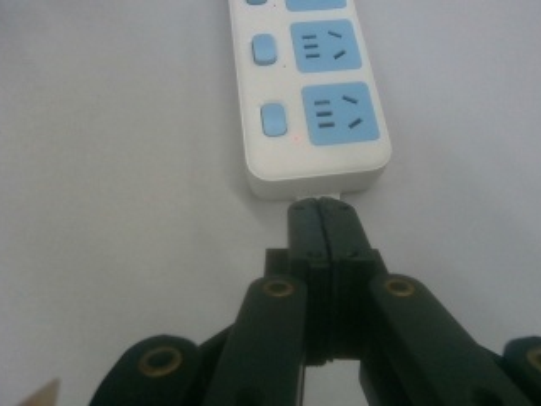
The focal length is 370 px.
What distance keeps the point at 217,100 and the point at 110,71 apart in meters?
0.067

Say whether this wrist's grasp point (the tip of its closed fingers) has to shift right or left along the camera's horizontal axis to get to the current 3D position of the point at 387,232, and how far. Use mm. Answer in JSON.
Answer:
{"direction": "right", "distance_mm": 48}

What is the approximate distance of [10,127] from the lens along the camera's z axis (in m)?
0.207

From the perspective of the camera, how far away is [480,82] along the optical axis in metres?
0.221

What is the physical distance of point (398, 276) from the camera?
0.076m

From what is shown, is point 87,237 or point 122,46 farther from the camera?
point 122,46

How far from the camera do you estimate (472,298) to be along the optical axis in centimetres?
17.8

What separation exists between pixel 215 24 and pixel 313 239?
19.3cm

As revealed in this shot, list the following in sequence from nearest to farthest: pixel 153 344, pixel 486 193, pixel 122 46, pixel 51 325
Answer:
pixel 153 344 < pixel 51 325 < pixel 486 193 < pixel 122 46

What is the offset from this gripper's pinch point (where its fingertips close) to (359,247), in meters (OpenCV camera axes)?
(0.008, 0.002, -0.026)

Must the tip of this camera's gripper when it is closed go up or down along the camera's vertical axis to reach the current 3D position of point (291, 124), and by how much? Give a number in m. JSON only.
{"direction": "up", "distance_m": 0.047}

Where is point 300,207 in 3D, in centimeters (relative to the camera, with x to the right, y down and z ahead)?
(1.0, 0.1, 11.7)

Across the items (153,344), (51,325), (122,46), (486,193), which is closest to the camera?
(153,344)

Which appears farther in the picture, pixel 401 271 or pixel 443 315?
pixel 401 271

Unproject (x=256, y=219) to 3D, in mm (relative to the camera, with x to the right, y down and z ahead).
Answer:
(-7, 8, 191)

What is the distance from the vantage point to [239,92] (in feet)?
0.613

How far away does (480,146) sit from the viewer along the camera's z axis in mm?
206

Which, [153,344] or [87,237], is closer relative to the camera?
[153,344]

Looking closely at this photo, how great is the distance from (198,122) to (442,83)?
0.149 m

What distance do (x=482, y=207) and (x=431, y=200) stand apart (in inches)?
1.11

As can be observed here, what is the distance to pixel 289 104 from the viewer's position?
0.182 meters

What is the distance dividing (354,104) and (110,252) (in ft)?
0.465

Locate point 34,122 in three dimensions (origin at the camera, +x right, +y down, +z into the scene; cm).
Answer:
(-13.2, -4.5, 20.9)

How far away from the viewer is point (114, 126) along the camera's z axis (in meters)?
0.208

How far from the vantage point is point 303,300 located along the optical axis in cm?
7.0

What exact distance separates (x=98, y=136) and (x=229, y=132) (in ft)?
0.236

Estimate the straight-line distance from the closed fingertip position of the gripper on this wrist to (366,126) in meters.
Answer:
0.087
